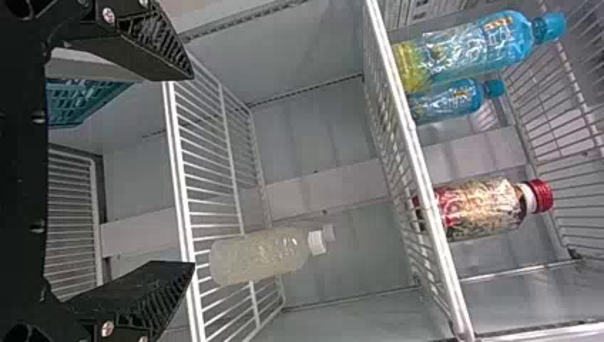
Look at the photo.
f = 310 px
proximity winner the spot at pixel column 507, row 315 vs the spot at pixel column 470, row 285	spot at pixel column 507, row 315
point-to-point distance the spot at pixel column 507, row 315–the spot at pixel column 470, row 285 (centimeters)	23.3
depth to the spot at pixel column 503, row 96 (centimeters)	65.2
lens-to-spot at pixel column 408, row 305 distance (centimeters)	48.9
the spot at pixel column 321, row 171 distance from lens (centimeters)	71.7
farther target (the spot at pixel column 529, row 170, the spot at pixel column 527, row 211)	spot at pixel column 529, row 170
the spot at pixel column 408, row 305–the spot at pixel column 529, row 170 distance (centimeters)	38.6
